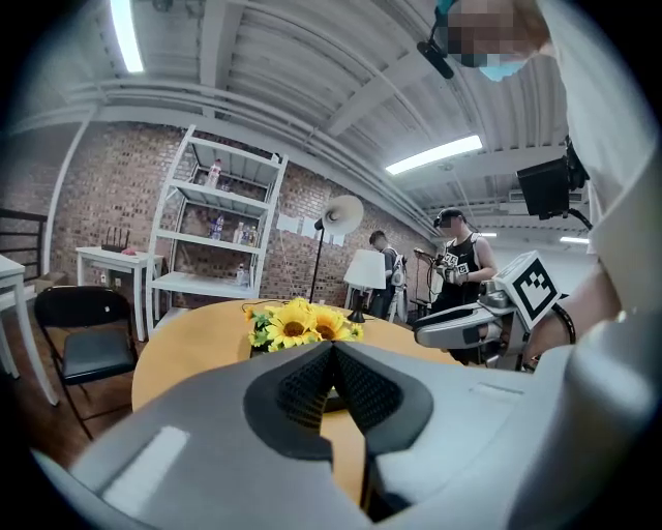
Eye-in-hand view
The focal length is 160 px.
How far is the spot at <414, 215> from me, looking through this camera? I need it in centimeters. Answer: Roughly 340.5 centimeters from the viewpoint.
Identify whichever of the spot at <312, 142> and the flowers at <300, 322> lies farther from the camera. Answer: Probably the spot at <312, 142>.
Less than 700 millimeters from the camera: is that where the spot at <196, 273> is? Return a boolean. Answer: false
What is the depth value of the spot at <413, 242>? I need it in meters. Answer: That's 3.966 meters.
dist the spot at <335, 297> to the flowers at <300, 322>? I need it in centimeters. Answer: About 244.0 centimeters, straight-line.
